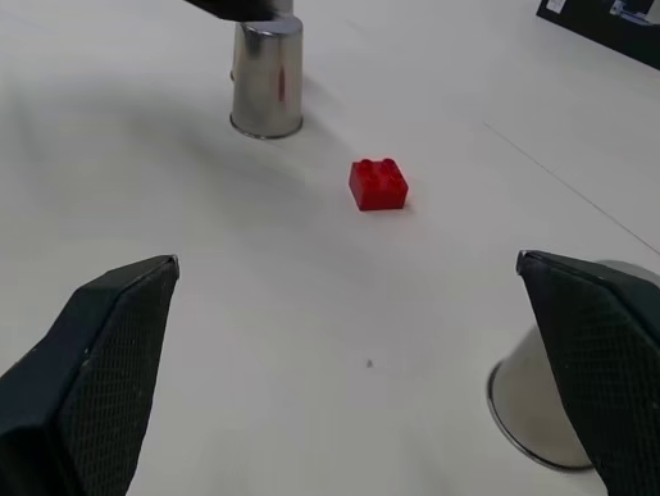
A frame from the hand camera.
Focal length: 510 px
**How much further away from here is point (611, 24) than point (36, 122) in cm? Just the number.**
24.9

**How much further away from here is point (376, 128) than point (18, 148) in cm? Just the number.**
7.2

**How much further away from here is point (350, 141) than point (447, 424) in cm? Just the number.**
15.5

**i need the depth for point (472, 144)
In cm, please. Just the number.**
41.1

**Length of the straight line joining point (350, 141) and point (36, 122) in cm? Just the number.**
23.8

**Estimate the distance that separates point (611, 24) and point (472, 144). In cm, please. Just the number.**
35.1

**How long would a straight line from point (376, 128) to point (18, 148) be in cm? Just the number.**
26.6

